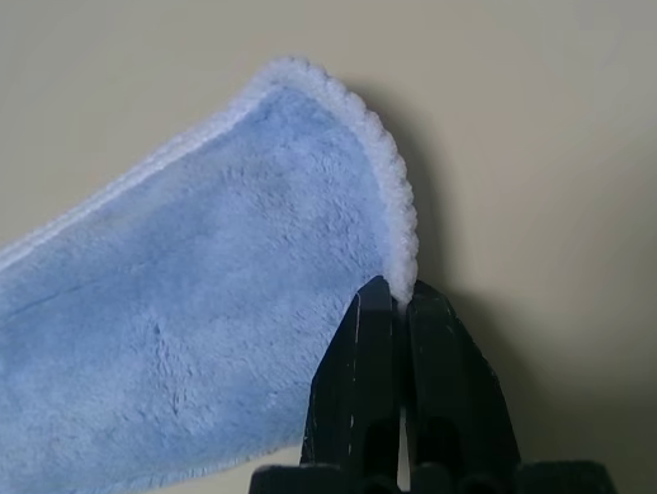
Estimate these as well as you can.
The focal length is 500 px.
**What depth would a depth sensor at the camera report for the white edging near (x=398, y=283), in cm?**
11.5

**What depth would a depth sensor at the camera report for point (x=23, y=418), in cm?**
15.3

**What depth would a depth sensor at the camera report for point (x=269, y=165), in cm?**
14.2

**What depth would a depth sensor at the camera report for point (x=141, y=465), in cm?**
14.2

